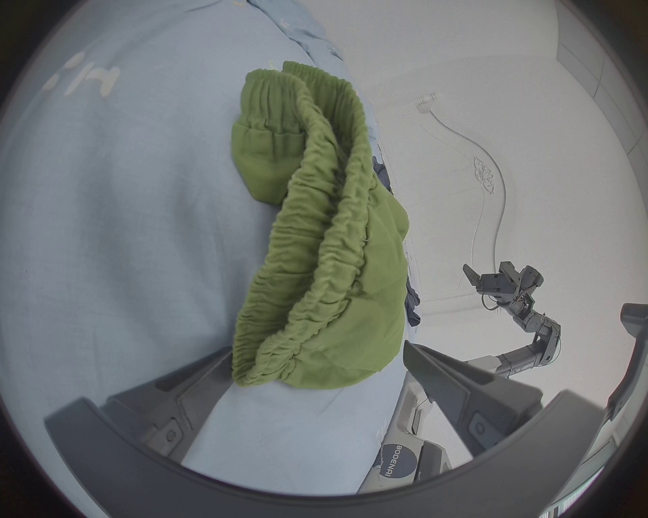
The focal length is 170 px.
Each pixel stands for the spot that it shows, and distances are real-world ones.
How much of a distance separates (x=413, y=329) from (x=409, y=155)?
98.0 cm

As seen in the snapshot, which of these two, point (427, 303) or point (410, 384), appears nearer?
point (410, 384)

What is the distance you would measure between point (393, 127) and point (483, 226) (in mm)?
854

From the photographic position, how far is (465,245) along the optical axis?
745 mm

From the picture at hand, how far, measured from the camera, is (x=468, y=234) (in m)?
0.73

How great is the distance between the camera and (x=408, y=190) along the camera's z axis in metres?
0.92

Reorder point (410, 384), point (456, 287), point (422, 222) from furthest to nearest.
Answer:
point (422, 222) > point (456, 287) > point (410, 384)

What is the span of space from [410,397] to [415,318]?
26.1 cm

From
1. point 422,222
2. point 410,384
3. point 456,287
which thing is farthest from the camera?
point 422,222

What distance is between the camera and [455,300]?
0.76m

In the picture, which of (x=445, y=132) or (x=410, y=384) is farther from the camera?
(x=445, y=132)

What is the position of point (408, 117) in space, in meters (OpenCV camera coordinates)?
(0.576, -0.966, 0.917)

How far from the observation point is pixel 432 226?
0.84 m

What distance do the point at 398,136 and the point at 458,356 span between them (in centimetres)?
136.7

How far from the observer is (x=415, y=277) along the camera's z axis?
2.880 ft

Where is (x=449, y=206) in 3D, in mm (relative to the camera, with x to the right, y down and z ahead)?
(670, -282, 795)

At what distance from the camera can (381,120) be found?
1.02 metres

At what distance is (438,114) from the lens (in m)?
0.80

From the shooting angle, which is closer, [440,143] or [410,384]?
[410,384]

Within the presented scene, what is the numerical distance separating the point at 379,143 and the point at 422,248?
0.76 m

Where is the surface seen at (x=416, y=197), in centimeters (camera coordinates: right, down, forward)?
(52.5, -35.3, 89.6)

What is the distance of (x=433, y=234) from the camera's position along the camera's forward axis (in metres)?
0.84

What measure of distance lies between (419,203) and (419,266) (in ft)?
1.16
